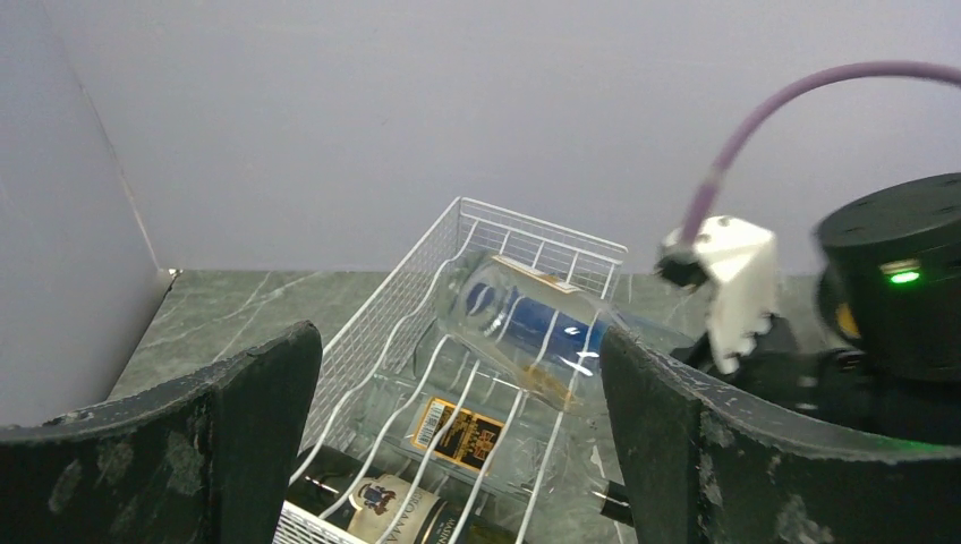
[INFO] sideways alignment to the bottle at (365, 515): 7.7 centimetres left
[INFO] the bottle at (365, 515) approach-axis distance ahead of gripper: 0.7 centimetres
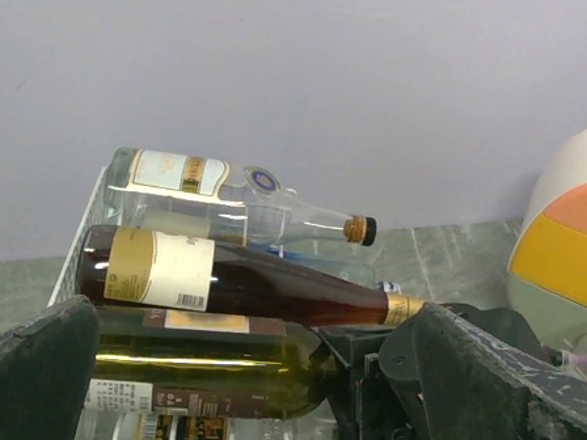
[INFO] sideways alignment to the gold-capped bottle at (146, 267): 9.9 centimetres left
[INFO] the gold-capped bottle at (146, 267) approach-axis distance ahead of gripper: 18.6 centimetres
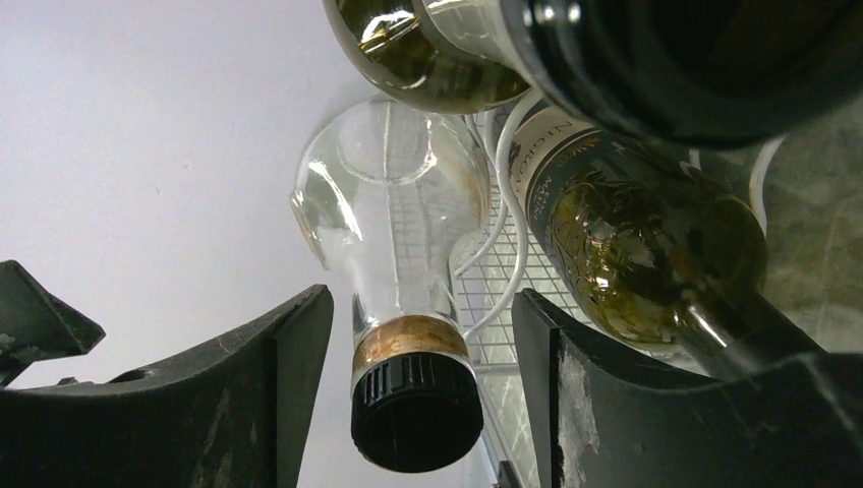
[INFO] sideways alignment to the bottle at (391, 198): 1.2 centimetres left
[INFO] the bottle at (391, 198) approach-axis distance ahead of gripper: 3.3 centimetres
